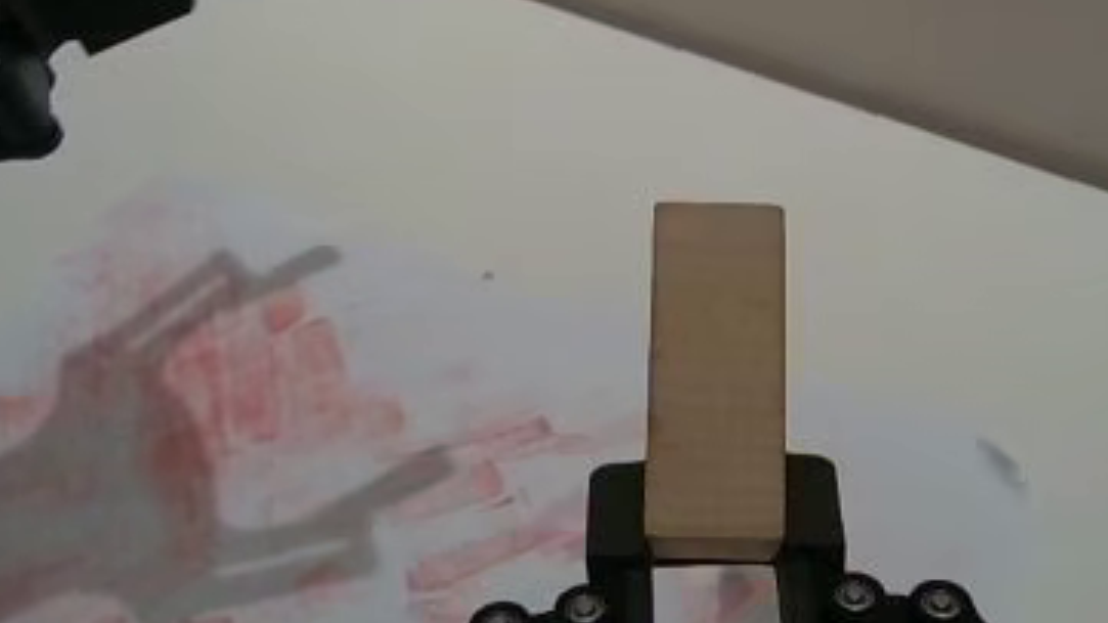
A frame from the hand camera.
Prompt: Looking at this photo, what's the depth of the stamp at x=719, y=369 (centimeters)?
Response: 16.2

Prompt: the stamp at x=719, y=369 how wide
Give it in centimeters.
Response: 1.8

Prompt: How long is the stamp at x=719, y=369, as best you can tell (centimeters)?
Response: 4.8

